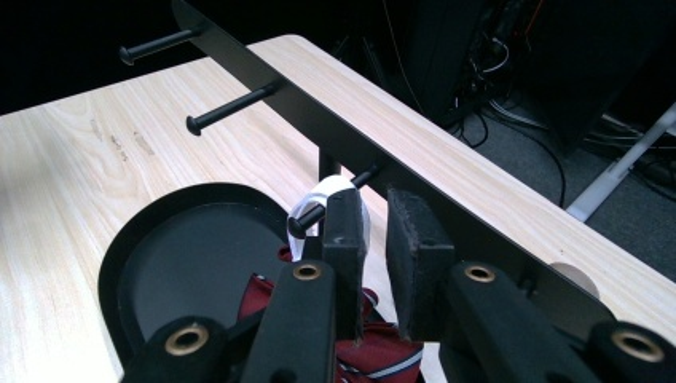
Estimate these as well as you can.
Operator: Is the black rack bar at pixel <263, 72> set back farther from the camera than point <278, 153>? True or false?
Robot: false
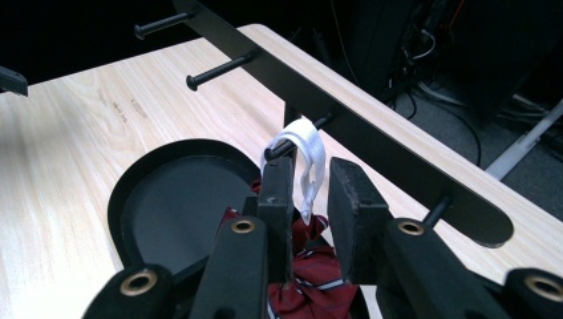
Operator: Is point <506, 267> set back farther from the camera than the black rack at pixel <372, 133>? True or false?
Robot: true
